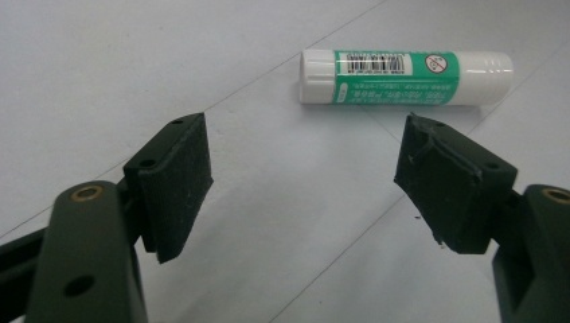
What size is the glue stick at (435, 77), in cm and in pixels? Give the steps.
Real span ~ 9.7 cm
Endpoints: (300, 77), (511, 77)
Apparent span = 511 - 300 = 211 px
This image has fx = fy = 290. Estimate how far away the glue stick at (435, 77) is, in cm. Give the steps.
Distance from the camera = focal length * real span / apparent span = 290 * 9.7 / 211 = 13.3 cm
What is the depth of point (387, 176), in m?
0.135
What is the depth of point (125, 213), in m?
0.070
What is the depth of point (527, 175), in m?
0.138
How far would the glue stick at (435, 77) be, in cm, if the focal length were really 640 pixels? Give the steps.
Distance from the camera = focal length * real span / apparent span = 640 * 9.7 / 211 = 29.4 cm
